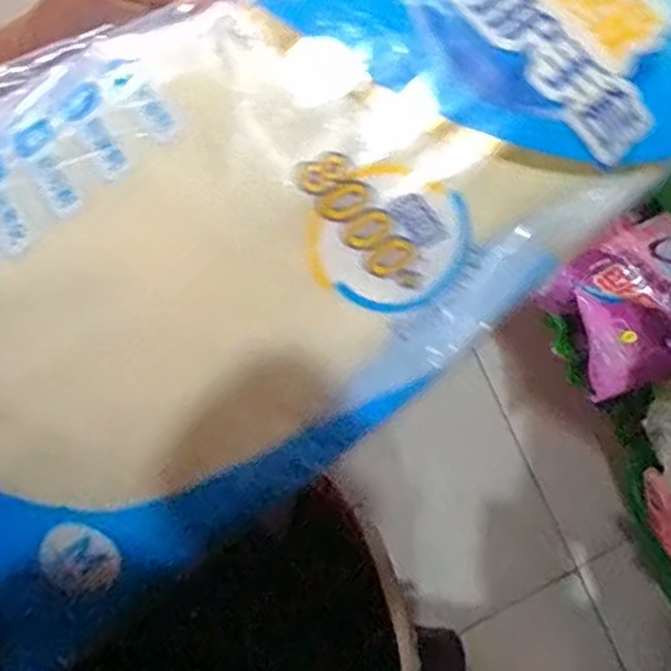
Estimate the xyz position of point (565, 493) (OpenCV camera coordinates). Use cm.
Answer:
(29.4, 19.0, 90.4)

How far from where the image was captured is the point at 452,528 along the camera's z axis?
0.888m

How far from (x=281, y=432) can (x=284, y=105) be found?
3.99 inches

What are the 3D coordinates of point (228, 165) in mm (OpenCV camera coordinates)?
(-31, -53, 213)

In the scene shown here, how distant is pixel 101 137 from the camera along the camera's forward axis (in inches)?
8.68

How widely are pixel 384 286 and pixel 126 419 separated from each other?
87mm

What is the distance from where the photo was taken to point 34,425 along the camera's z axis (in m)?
0.241

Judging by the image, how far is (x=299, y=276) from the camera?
21.9 centimetres

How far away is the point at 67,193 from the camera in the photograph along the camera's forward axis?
0.731 feet

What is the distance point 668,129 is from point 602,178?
3.2 centimetres

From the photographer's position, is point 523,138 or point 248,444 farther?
point 248,444

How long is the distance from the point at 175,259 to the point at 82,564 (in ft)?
0.322

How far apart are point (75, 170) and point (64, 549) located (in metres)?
0.116

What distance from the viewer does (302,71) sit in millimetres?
209

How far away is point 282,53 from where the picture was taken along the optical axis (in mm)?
209

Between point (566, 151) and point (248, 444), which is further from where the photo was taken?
point (248, 444)

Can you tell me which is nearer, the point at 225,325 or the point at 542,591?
the point at 225,325

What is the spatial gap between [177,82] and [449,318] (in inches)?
4.49

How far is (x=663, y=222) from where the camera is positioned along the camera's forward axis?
63.1 centimetres

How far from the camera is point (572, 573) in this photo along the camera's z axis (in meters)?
0.876

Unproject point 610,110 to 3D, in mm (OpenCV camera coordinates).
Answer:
(93, -75, 212)
